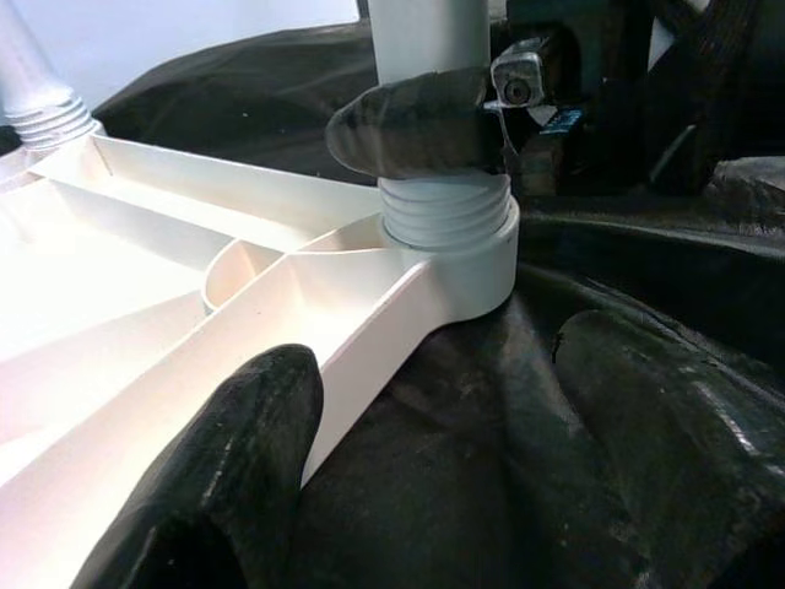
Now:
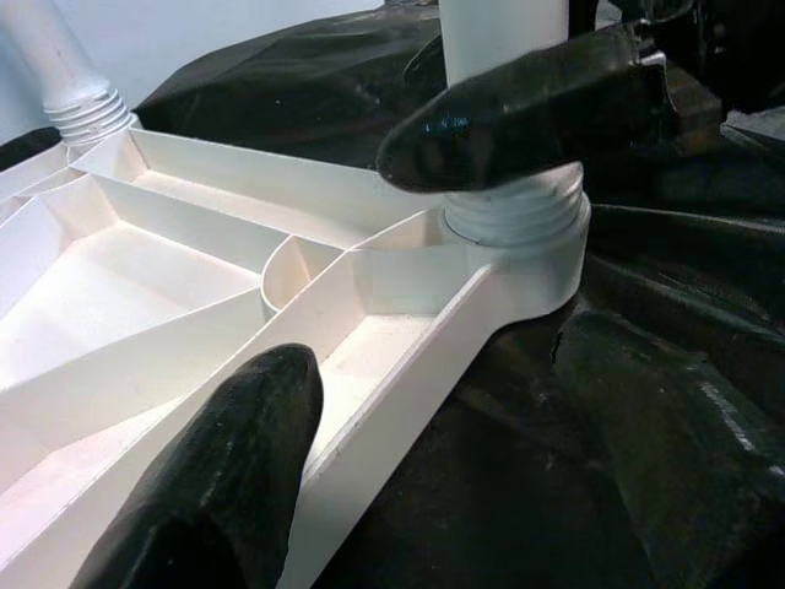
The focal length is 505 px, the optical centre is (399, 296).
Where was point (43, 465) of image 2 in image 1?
out of view
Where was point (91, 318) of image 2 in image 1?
[37, 317]
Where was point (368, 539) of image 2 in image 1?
[292, 526]
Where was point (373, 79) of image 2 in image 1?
[337, 95]
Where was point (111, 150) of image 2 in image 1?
[72, 155]
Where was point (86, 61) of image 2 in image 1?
[45, 66]
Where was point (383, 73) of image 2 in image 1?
[344, 86]
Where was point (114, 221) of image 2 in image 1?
[68, 223]
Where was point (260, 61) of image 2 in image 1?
[226, 73]
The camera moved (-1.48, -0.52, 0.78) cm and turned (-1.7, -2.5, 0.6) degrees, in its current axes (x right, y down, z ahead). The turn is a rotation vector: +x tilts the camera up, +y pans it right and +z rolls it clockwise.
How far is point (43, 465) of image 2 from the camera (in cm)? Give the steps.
Match in image 1: out of view, so can't triangulate
Depth by eye ~ 16.4 cm
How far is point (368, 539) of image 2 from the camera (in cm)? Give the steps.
Match in image 1: (292, 526)
Lens distortion: small
Without the rotation = (292, 526) rotated by (1.7, 2.5, -0.6) degrees = (318, 507)
Shift in x = 318 - 368 = -50 px
Pixels from centre = 318 - 399 = -81 px
Depth = (focal length * move right - pixels from centre * move ahead) / shift = (505 * (-1.48) - (-81) * 0.78) / (-50) = (-747.4 - (-63.18)) / (-50) = -684.22 / (-50) = 13.7 cm
